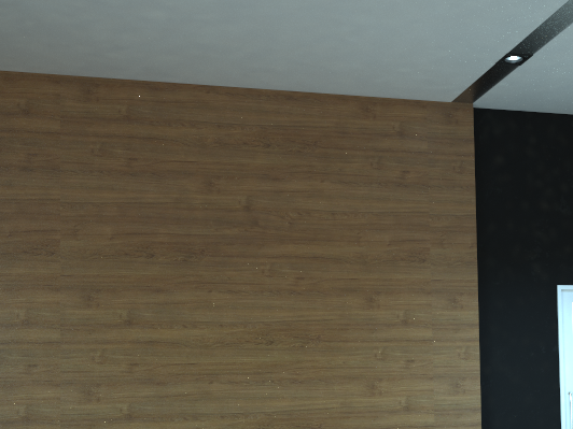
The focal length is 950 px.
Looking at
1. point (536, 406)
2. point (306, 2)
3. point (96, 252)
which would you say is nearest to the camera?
point (306, 2)

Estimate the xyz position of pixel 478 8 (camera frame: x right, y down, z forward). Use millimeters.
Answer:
(1244, -1328, 6261)

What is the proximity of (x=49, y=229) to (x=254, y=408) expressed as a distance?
2056 mm

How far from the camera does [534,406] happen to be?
7.96 metres

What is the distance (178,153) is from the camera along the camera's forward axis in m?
7.72

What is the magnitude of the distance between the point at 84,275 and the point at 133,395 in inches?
38.3

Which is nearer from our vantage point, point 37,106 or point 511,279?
point 37,106

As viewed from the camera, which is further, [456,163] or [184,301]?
[456,163]

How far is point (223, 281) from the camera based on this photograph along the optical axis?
7.59m

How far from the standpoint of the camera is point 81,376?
7.27 meters

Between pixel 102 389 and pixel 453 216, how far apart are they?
3.18m

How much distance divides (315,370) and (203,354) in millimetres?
896

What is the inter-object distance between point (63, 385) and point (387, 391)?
99.1 inches

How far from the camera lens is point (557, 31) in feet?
21.8

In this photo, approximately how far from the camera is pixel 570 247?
830cm

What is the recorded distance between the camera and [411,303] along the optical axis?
25.7 ft

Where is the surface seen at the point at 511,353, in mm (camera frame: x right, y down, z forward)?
(1929, 1185, 8014)

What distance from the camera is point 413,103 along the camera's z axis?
816 cm

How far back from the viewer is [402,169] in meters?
8.03

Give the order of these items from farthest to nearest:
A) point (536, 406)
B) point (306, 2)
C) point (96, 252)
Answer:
point (536, 406) > point (96, 252) > point (306, 2)

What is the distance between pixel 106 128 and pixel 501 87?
124 inches

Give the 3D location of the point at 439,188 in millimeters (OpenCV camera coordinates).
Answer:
(1296, -222, 8065)
